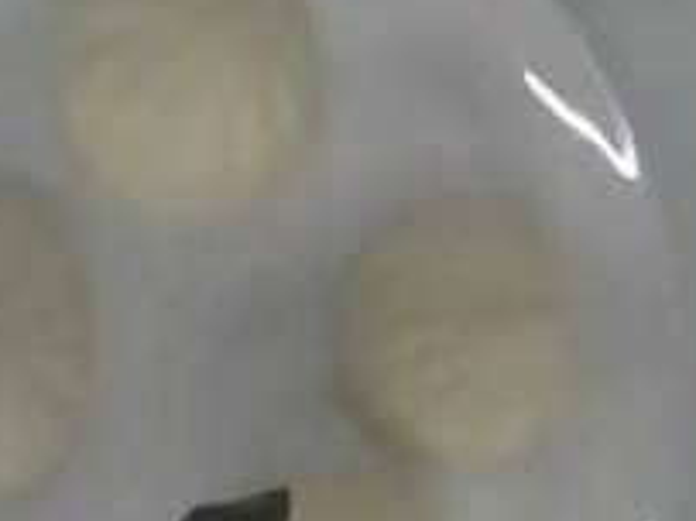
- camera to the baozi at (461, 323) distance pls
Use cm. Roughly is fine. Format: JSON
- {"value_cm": 36}
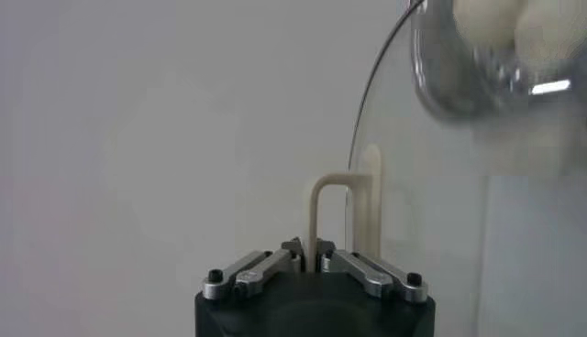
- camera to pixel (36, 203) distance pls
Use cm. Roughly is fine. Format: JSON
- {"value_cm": 56}
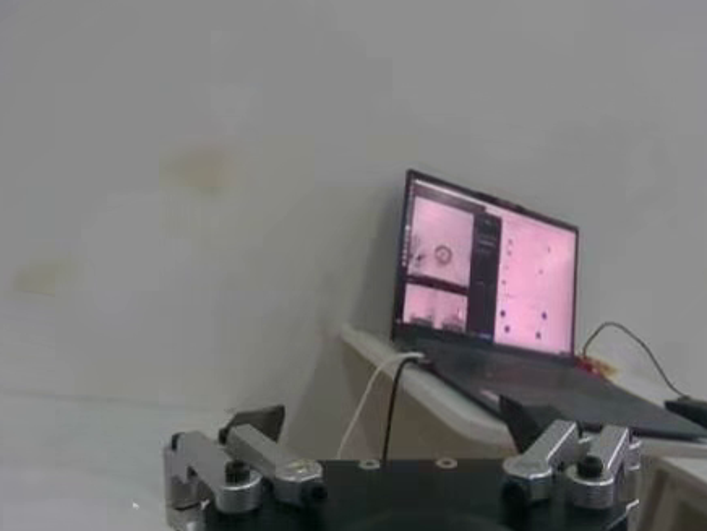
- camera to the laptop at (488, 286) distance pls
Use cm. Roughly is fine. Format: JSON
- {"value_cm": 83}
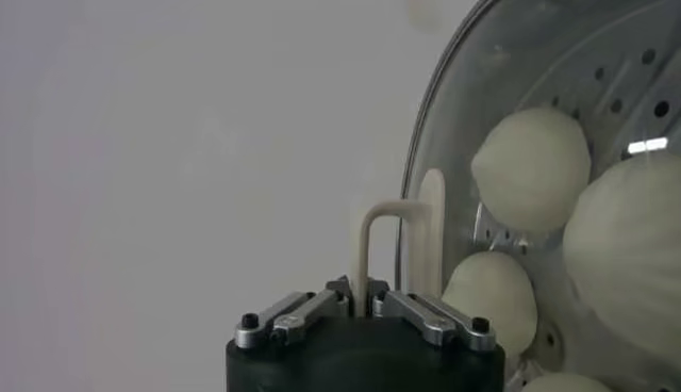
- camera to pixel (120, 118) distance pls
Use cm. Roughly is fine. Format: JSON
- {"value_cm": 51}
